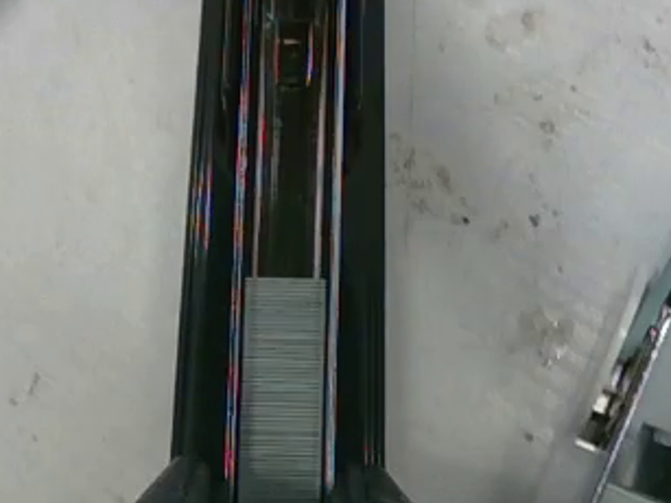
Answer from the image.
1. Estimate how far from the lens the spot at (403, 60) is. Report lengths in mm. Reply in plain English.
From the lens, the spot at (403, 60) is about 177 mm away.
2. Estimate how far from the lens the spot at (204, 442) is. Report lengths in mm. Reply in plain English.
From the lens, the spot at (204, 442) is about 138 mm away.
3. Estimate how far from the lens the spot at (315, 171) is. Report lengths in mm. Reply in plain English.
From the lens, the spot at (315, 171) is about 146 mm away.
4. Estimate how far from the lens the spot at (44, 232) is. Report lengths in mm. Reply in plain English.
From the lens, the spot at (44, 232) is about 179 mm away.
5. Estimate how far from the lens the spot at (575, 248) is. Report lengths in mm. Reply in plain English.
From the lens, the spot at (575, 248) is about 164 mm away.
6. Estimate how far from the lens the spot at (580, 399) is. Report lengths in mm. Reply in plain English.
From the lens, the spot at (580, 399) is about 157 mm away.
